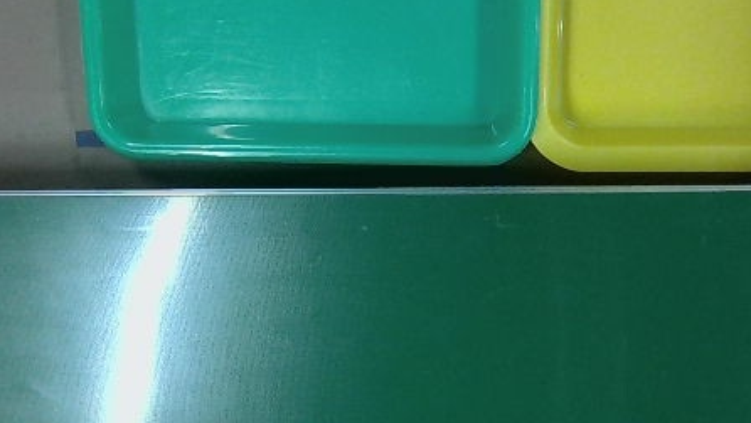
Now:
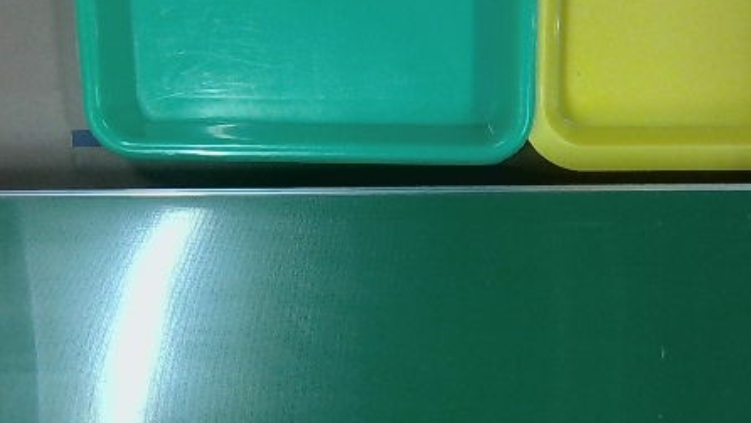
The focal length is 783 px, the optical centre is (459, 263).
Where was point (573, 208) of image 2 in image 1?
[576, 209]
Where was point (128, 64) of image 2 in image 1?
[132, 65]
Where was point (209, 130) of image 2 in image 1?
[212, 131]
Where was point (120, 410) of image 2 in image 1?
[121, 409]
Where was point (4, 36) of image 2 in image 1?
[8, 36]
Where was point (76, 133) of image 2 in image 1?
[80, 134]
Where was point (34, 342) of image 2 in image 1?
[38, 342]
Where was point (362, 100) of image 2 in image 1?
[366, 101]
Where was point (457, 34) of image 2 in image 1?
[460, 35]
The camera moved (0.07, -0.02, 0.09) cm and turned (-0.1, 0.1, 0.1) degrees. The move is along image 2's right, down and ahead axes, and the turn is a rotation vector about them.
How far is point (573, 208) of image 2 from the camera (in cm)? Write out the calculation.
Same point in image 1: (576, 209)
Lens distortion: small
Without the rotation = (576, 209) rotated by (0.1, -0.1, -0.1) degrees = (575, 207)
Disparity in x = 575 - 573 = 2 px, too small to triangulate
Depth: about 40.5 cm
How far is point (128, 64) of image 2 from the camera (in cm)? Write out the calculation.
Same point in image 1: (132, 65)
Lens distortion: small
Without the rotation = (132, 65) rotated by (0.1, -0.1, -0.1) degrees = (130, 64)
Disparity in x = 130 - 128 = 2 px, too small to triangulate
Depth: about 45.0 cm
